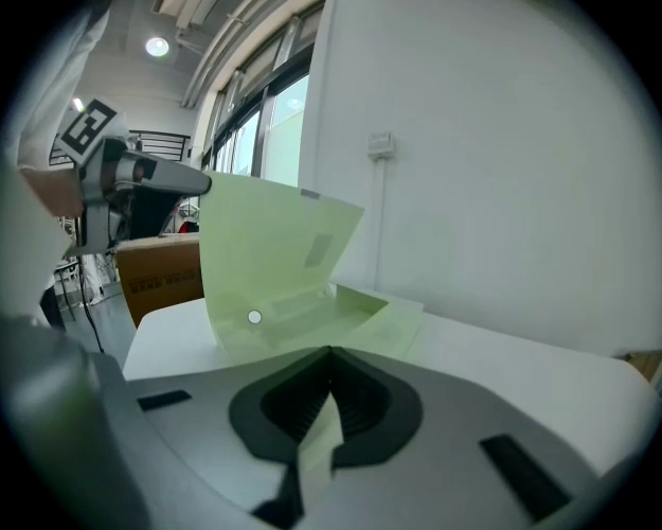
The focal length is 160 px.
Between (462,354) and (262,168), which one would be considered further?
(262,168)

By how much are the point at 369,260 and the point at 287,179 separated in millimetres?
1070

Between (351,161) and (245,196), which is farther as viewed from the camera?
(351,161)

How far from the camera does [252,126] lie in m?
1.459

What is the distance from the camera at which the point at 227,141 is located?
1.846 meters

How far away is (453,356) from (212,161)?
3.684 m

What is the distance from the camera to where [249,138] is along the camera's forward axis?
1.509 meters

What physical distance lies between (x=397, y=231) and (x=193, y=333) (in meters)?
0.578

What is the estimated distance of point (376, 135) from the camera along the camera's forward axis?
1.381 feet

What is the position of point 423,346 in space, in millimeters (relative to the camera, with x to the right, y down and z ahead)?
(168, 148, 248)

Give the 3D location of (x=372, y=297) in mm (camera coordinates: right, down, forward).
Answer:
(88, 69, 328)

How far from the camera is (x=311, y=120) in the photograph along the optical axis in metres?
0.567

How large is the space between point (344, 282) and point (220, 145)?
3.141 m

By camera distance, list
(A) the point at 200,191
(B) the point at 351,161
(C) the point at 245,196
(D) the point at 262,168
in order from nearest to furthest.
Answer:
1. (A) the point at 200,191
2. (C) the point at 245,196
3. (B) the point at 351,161
4. (D) the point at 262,168

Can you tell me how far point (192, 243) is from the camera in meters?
0.566

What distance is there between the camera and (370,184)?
0.491 m

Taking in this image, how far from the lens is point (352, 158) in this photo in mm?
512

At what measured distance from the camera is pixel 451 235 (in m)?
0.370

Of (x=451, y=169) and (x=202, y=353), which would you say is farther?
(x=451, y=169)

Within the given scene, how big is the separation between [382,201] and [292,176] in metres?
0.964

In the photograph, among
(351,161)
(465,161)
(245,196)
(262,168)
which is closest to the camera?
(245,196)

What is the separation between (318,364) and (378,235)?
1.525ft

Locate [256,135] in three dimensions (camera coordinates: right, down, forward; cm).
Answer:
(-76.0, -132.6, 128.4)
